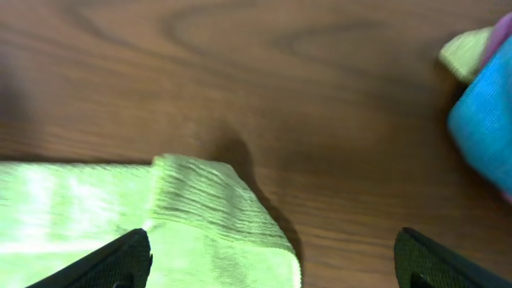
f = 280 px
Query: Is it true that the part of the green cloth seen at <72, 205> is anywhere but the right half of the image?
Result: yes
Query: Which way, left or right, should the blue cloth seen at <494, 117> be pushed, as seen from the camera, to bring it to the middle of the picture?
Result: left
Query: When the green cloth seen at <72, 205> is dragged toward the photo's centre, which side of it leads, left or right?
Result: right
